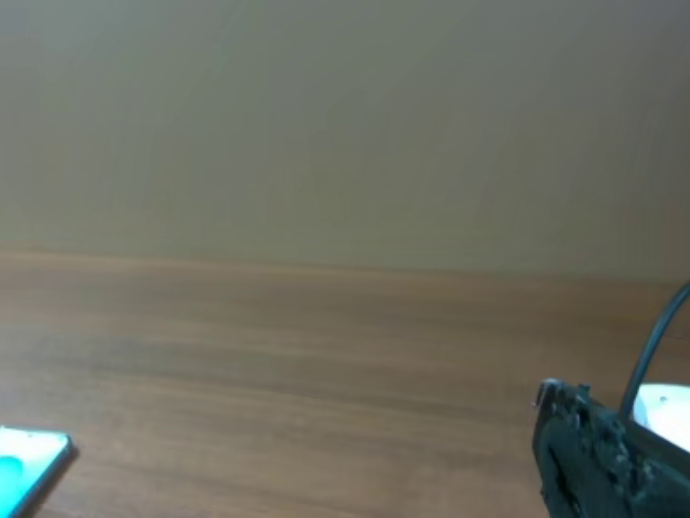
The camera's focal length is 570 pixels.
Question: How much farther forward along the approach axis is the phone seen at (x=25, y=459) than the fingertips in m? Tell me briefly.
Answer: 0.208m.

Question: Is the phone seen at (x=25, y=459) further left than the gripper is? Answer yes or no.
Answer: Yes.

